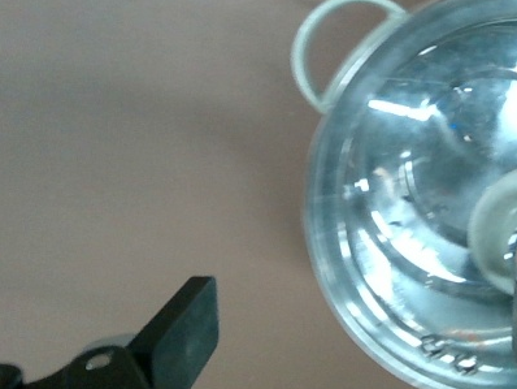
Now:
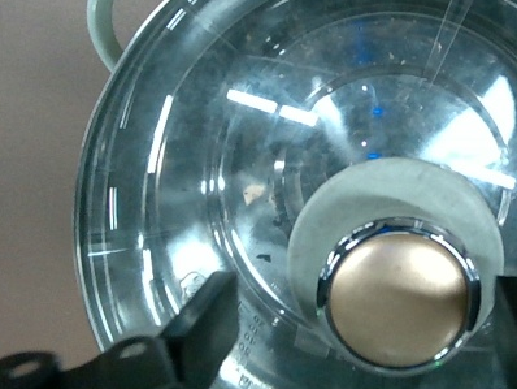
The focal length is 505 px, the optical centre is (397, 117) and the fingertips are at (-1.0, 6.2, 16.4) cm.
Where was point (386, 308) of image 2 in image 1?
out of view
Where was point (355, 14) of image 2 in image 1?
[461, 39]
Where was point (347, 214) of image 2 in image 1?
[515, 205]
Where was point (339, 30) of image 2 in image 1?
[448, 50]
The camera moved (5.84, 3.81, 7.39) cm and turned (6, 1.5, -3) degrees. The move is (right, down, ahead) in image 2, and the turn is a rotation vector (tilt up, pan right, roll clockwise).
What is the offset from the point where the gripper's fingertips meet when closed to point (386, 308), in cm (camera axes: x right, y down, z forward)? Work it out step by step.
In image 1: out of view, so can't triangulate
Estimated depth: about 13.2 cm
Right of the camera = (x - centre x) * depth / focal length = (386 - 397) * 13.2 / 505 = -0.3 cm
Down from the camera = (y - centre y) * depth / focal length = (308 - 117) * 13.2 / 505 = 5.0 cm
From the fingertips = (right, down, depth) - fingertips = (-0.3, 5.0, 13.2) - (-1.0, 6.2, 16.4) = (0.7, -1.2, -3.2) cm
If I closed now, would that point be between the fingertips? maybe
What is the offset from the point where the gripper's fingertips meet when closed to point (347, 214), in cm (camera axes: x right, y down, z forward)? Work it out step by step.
In image 1: (515, 205)
Lens distortion: small
Without the rotation = (515, 205) rotated by (-6, -1.5, 3) degrees = (498, 266)
Parallax in x = 498 - 347 = 151 px
Pixels from centre = 498 - 397 = 101 px
Depth = (focal length * move right - pixels from centre * move ahead) / parallax = (505 * 5.84 - 101 * 7.39) / 151 = (2949.2 - 746.39) / 151 = 2202.81 / 151 = 14.6 cm
Right of the camera = (x - centre x) * depth / focal length = (347 - 397) * 14.6 / 505 = -1.4 cm
Down from the camera = (y - centre y) * depth / focal length = (214 - 117) * 14.6 / 505 = 2.8 cm
From the fingertips = (right, down, depth) - fingertips = (-1.4, 2.8, 14.6) - (-1.0, 6.2, 16.4) = (-0.4, -3.4, -1.8) cm
If I closed now, would that point be between the fingertips? no
